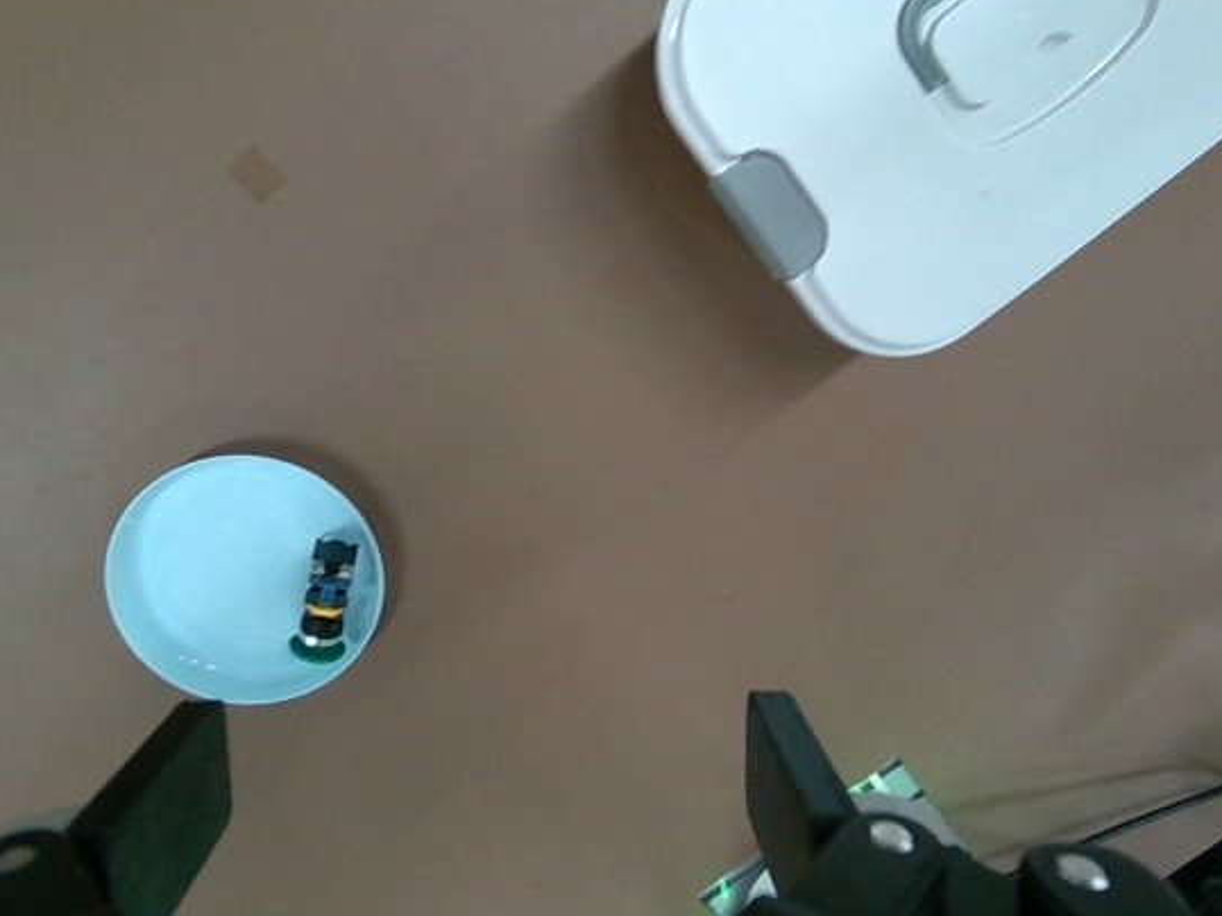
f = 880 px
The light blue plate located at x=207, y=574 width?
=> I'd put it at 186mm.
